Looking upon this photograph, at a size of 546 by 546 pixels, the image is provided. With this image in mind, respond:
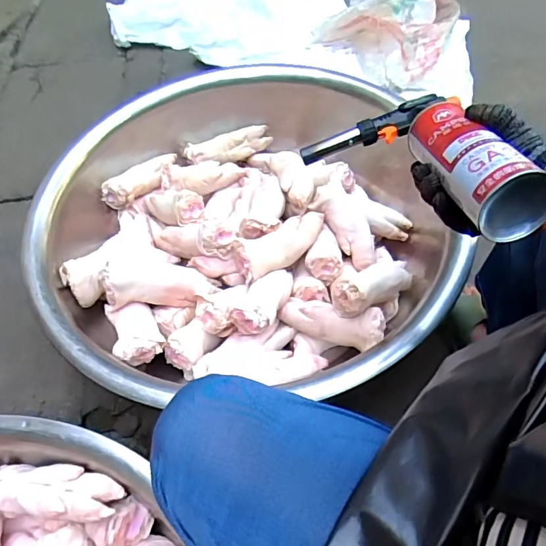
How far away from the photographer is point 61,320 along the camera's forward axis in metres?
0.632

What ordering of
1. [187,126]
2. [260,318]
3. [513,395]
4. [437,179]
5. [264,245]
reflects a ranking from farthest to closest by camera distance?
1. [187,126]
2. [264,245]
3. [260,318]
4. [437,179]
5. [513,395]

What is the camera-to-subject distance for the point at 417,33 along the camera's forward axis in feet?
4.097

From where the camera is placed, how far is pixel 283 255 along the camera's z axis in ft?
2.444

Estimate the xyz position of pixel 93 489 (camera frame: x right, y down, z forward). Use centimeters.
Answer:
(-20.5, 24.7, 51.5)

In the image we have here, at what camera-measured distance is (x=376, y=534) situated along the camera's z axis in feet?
0.938

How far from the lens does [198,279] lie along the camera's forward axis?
739 millimetres

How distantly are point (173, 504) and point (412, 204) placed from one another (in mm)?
789

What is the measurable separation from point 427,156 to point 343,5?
5.394 feet

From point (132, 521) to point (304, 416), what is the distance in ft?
1.060

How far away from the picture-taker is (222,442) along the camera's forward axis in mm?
308

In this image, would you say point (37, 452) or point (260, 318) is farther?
point (260, 318)

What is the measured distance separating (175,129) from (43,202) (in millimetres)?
338

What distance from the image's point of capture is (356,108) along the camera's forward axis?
959 mm

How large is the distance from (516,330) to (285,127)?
2.584 ft

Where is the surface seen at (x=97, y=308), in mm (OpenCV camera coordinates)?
(-290, 59, 743)

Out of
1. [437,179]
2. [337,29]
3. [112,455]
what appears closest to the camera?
[437,179]

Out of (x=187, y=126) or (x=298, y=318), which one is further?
(x=187, y=126)

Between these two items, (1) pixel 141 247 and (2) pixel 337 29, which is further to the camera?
(2) pixel 337 29

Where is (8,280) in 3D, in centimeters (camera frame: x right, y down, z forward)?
(-53.1, 1.5, 90.3)

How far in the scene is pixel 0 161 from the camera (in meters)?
1.166

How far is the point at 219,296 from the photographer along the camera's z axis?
720 millimetres

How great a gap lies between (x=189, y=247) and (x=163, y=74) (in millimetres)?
899
